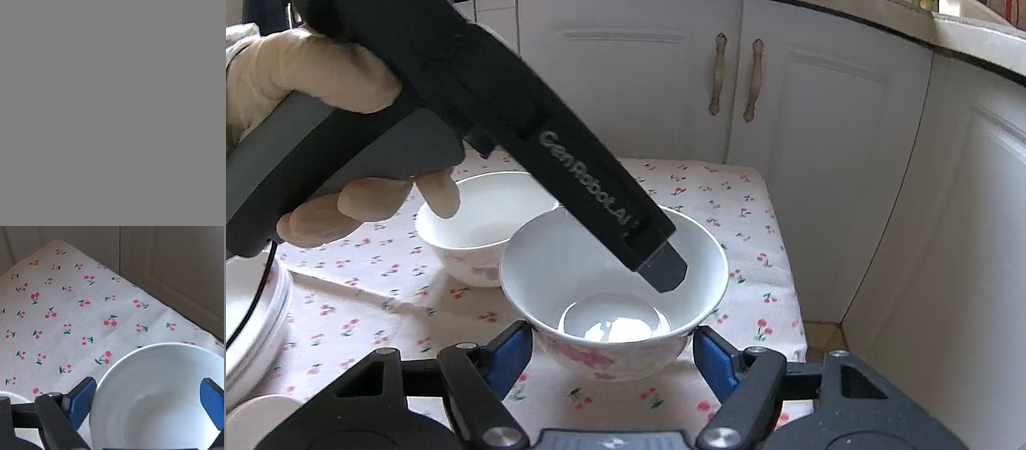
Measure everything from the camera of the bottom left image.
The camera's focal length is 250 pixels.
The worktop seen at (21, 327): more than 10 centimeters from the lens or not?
yes

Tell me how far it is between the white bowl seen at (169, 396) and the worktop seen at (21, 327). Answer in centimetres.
19.2 centimeters

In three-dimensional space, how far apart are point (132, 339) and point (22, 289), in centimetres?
16.3 centimeters

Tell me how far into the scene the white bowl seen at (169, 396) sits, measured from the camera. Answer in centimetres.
16.9 centimeters

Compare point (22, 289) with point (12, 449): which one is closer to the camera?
point (12, 449)

